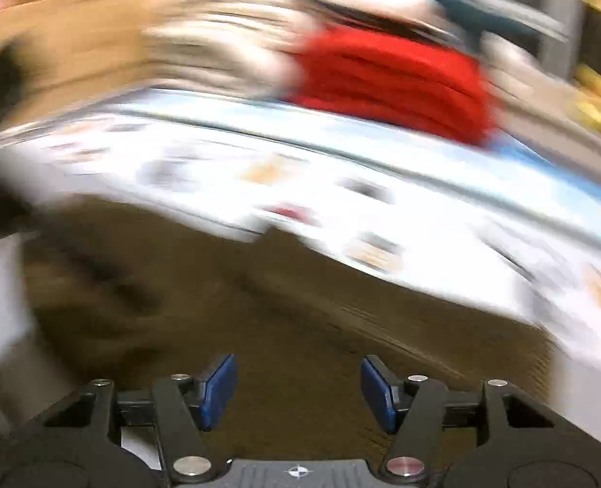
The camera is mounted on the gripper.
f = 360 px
1. Along the viewing direction, how far away is point x=216, y=83?
1047 mm
2. I'd like the distance from the camera to point x=531, y=165.
782 mm
3. So which is further, point x=556, y=458 or point x=431, y=0?
Point x=431, y=0
4. Say the depth of point x=553, y=155.
933 mm
5. Can you tell me whether point x=126, y=86 or point x=98, y=177 is closer to the camera?
Point x=98, y=177
